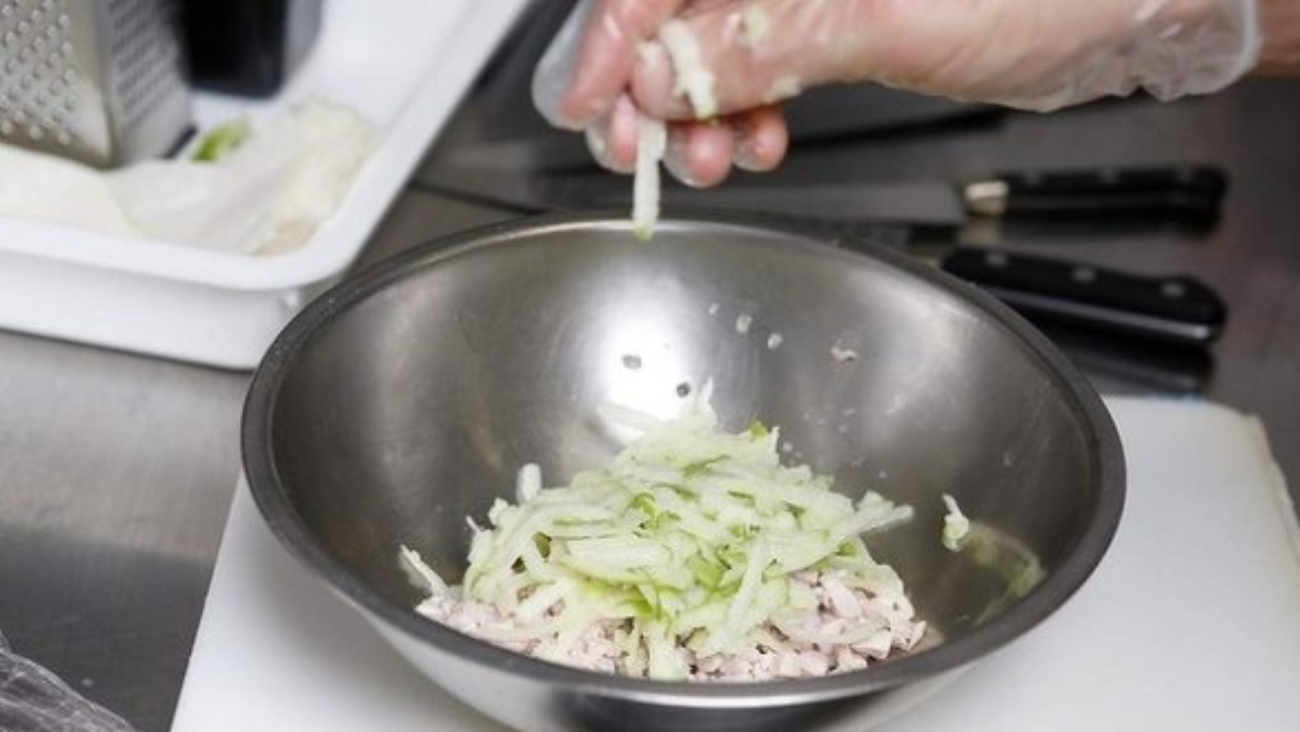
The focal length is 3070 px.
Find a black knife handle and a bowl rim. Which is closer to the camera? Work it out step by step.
Black knife handle: pixel (1096, 294), depth ~ 125.0 cm
Bowl rim: pixel (682, 690), depth ~ 89.2 cm
Comparison: 89.2 < 125.0
Closer to the camera: bowl rim
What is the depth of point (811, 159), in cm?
139.0
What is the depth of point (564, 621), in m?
0.99
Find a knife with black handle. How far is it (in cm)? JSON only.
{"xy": [918, 236], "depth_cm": 131.5}
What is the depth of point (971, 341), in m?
1.07
